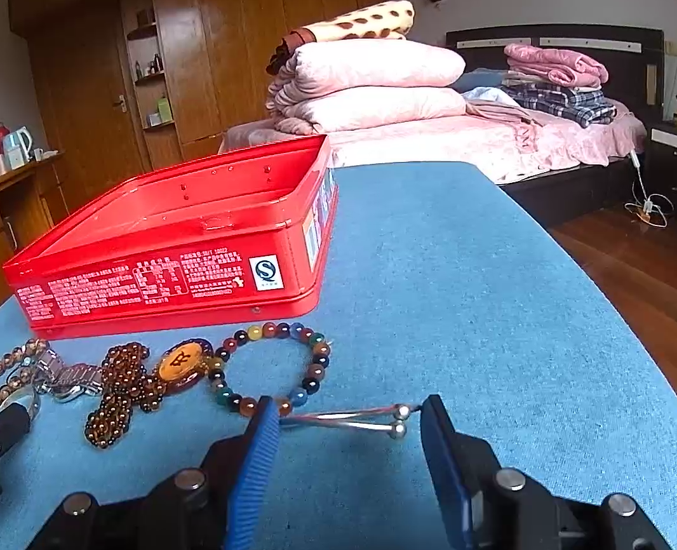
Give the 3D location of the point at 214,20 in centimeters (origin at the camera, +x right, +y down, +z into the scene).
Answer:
(-109.5, -227.9, 281.1)

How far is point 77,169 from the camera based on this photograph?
3174 mm

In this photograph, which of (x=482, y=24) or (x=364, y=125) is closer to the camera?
(x=364, y=125)

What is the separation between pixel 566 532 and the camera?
0.055 meters

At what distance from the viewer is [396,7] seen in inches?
46.45

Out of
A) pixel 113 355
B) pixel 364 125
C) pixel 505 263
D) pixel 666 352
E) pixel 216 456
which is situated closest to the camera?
pixel 216 456

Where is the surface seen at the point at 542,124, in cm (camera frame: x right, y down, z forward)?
(77.0, -59.9, 128.1)

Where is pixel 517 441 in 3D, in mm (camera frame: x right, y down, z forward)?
(67, 61, 125)

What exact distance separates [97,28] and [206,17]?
3.847 ft

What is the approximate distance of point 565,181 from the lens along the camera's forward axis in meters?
1.367

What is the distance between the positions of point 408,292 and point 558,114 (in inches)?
65.32

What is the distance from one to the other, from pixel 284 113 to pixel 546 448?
1.460 metres

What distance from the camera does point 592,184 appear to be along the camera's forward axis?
1.460 metres

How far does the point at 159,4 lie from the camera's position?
2532mm

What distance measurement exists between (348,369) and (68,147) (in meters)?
4.156

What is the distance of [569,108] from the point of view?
1.363 metres

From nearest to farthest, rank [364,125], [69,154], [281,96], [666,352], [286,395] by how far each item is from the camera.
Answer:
[286,395] → [666,352] → [364,125] → [281,96] → [69,154]

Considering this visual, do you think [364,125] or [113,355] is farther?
[364,125]

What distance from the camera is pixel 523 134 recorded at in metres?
1.228

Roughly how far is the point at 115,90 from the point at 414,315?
4.046 meters

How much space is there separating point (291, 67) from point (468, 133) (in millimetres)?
608

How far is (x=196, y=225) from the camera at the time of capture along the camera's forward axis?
0.649ft

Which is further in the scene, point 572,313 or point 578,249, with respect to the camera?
point 578,249
